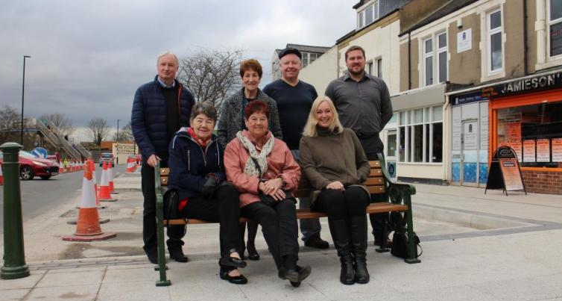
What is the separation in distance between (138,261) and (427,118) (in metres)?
14.8

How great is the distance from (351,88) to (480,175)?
36.7 ft

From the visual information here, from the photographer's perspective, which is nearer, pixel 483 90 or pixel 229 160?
pixel 229 160

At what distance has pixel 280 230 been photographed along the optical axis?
11.8ft

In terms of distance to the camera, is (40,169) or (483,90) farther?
(40,169)

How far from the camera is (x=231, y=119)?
4.57 metres

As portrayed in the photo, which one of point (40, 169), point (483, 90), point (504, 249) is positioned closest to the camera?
point (504, 249)

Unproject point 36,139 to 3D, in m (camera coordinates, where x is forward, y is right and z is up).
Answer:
(52.78, -27.53, 1.26)

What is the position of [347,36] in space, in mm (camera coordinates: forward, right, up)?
(24014, 3383, 5749)

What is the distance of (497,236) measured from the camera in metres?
5.47

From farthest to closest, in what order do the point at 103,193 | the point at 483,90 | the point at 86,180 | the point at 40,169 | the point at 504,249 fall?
the point at 40,169 > the point at 483,90 > the point at 103,193 > the point at 86,180 > the point at 504,249

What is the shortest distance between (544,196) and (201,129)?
10229mm

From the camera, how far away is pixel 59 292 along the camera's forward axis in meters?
3.48

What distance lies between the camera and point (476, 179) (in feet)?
48.2

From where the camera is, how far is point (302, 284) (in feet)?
12.1

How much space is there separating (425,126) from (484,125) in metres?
3.22

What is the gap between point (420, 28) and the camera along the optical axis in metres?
18.0

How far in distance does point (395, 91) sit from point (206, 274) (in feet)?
55.8

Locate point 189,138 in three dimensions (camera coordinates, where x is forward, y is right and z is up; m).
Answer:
(4.07, -0.79, 0.10)

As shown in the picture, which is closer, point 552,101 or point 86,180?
point 86,180

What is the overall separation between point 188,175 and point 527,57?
11979 mm

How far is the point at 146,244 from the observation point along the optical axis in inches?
176

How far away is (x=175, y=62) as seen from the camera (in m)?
4.55
